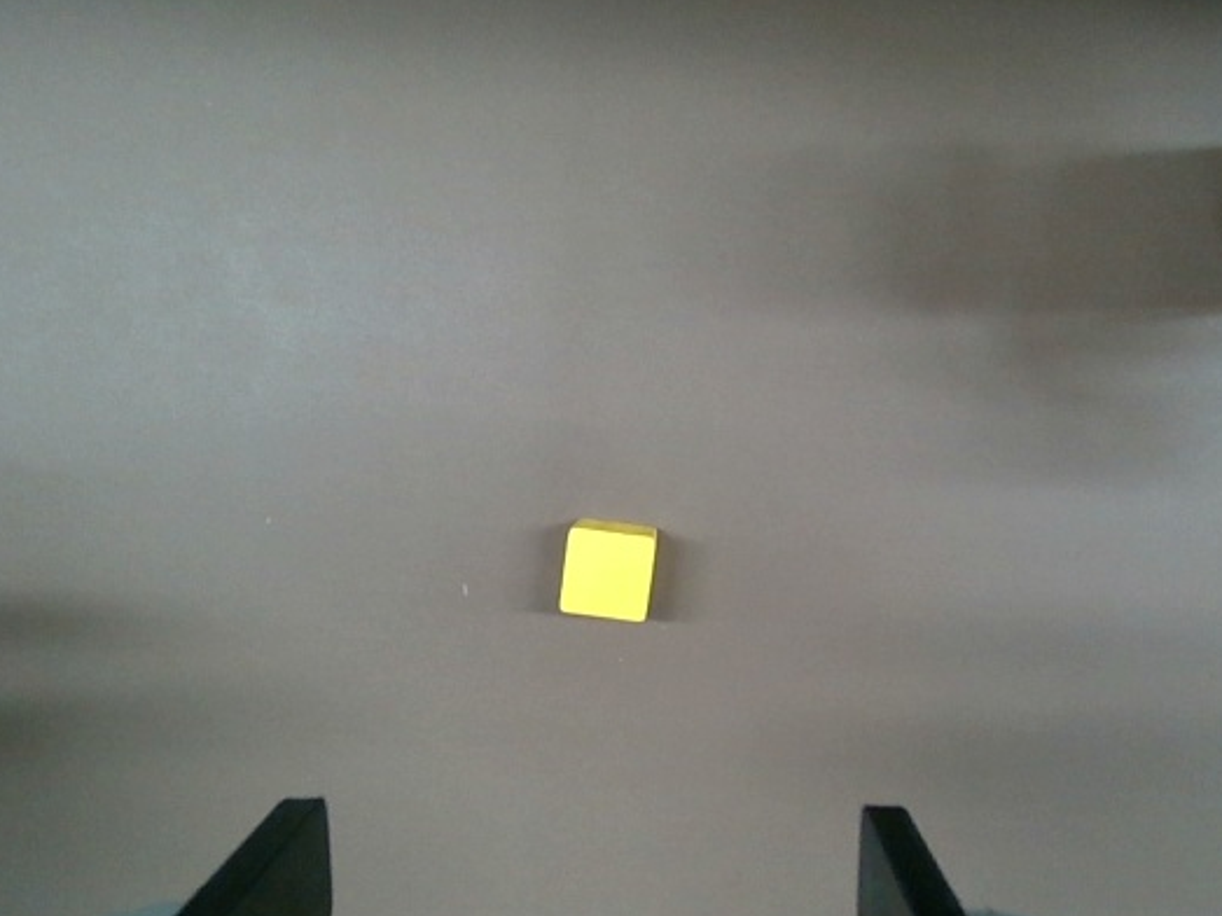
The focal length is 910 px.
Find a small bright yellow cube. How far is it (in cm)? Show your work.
Position in the image: (613, 554)
Endpoints: (603, 618), (613, 523)
Apparent size = √((613 - 603)² + (618 - 523)²) = 96 px
True size ≈ 5.5 cm
Distance from the camera = focal length × true size / apparent size = 910 × 5.5 / 96 = 52.1 cm
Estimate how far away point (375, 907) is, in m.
0.586
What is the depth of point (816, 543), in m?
0.560
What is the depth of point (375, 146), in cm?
54.6
